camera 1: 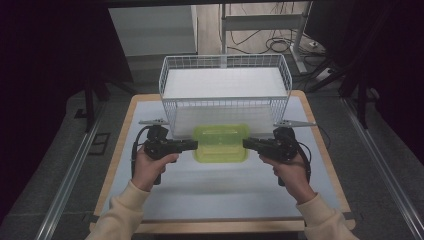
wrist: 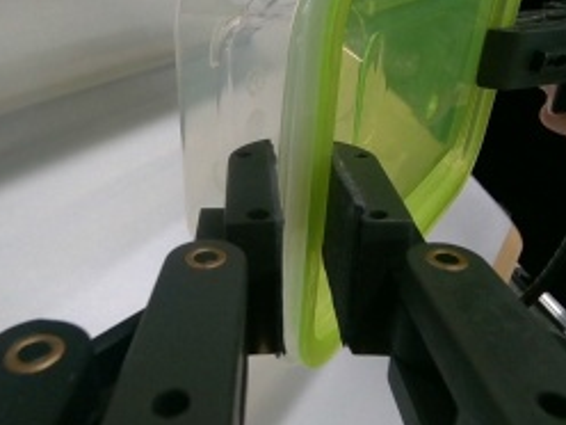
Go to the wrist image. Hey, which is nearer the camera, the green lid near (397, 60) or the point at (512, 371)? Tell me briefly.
The point at (512, 371).
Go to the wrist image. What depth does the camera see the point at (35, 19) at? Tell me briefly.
Maybe 0.311 m.
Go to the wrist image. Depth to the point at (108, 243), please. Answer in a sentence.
The camera is 0.266 m from the point at (108, 243).
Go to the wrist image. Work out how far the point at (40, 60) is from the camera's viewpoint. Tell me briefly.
Looks like 0.297 m.
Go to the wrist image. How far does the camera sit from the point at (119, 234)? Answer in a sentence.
It's 0.273 m away.
